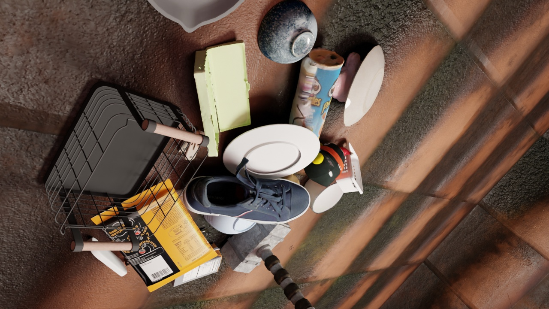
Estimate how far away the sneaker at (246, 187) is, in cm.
82.5
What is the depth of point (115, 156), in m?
0.56
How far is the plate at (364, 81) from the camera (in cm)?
87.9
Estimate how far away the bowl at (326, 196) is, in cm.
109.5
